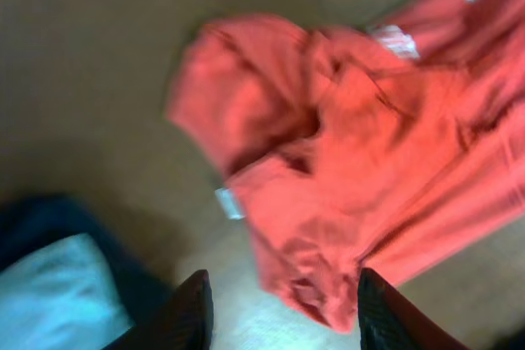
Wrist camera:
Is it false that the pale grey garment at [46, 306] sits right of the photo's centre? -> yes
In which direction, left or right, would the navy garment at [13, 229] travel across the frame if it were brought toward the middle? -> right
